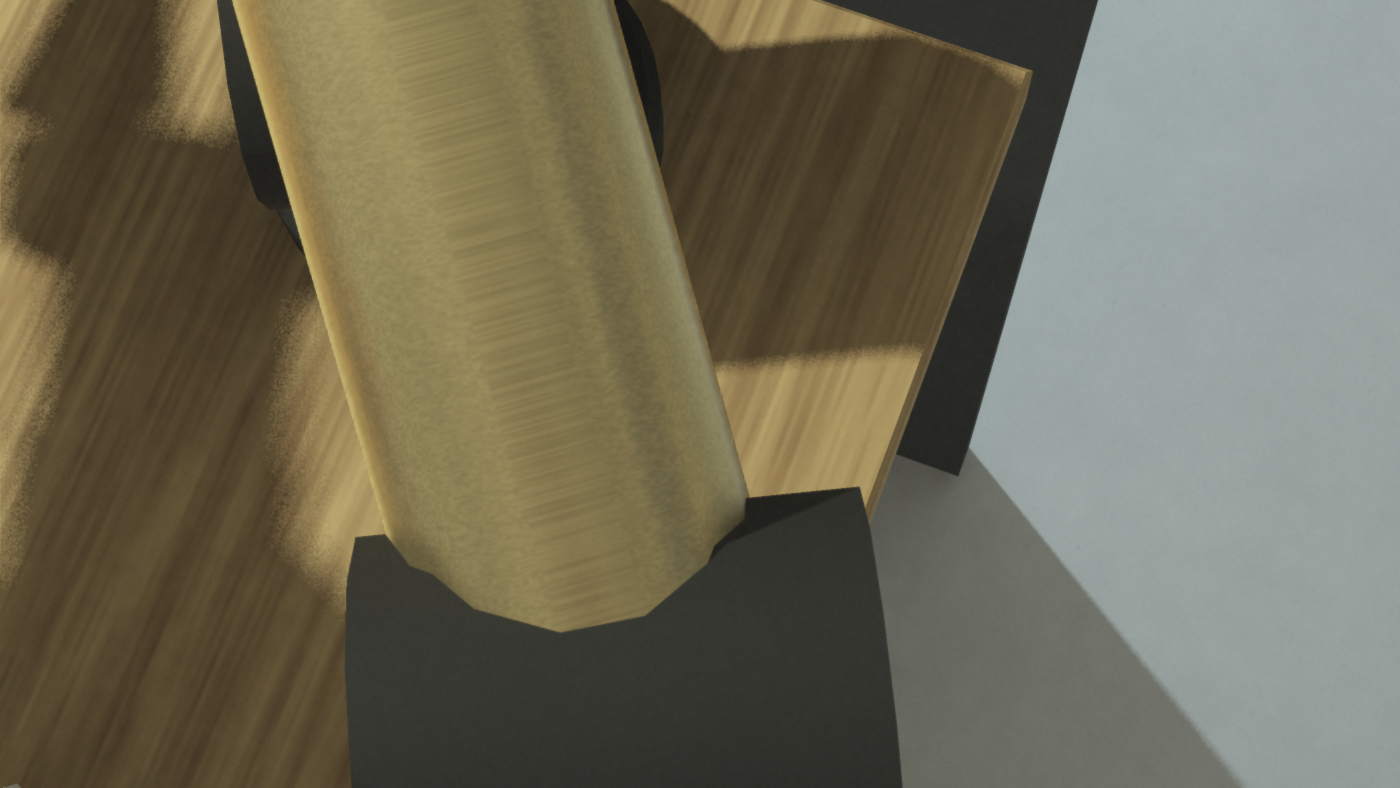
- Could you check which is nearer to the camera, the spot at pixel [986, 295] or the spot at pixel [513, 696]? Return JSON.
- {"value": "spot at pixel [513, 696]"}
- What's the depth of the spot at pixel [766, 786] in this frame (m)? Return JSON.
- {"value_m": 0.525}
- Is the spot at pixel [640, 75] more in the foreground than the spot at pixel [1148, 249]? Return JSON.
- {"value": true}
